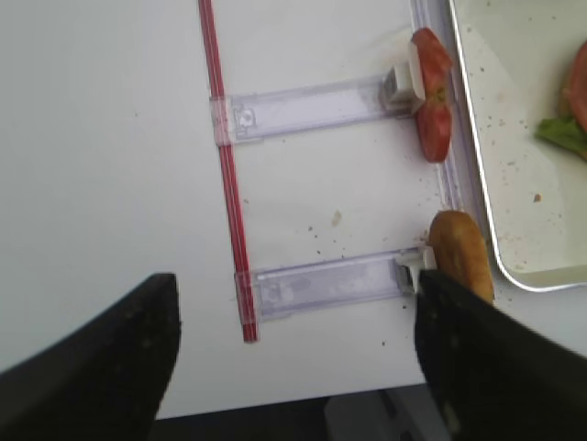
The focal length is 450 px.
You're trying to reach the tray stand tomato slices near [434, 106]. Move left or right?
Right.
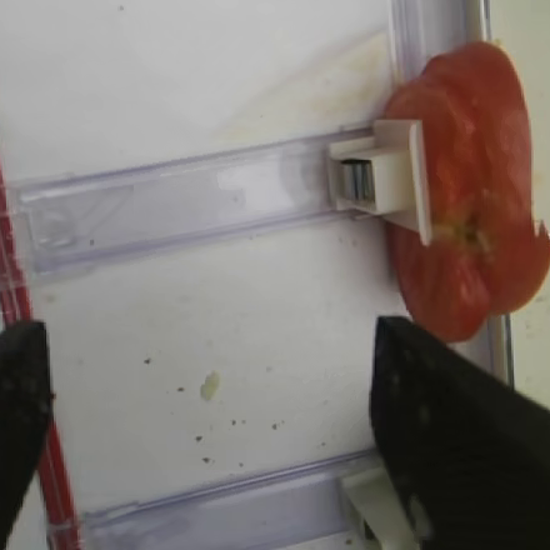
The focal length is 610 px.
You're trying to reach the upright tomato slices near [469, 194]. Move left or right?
Right.
